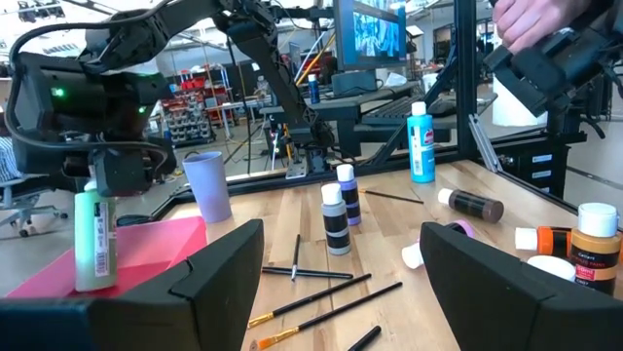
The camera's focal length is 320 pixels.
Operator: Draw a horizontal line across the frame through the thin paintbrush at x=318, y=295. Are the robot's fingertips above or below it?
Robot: Above
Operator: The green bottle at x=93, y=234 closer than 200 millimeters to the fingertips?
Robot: No
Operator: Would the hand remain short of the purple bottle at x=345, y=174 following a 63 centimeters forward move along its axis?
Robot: No
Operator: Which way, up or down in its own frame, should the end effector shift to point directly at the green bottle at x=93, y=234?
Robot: Down
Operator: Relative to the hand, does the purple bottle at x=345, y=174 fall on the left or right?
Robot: Right
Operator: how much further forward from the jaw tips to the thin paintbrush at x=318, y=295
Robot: About 201 millimeters
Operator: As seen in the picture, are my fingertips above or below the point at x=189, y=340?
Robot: Above
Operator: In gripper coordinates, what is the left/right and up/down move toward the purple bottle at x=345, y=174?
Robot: 36 millimeters right, then 105 millimeters down
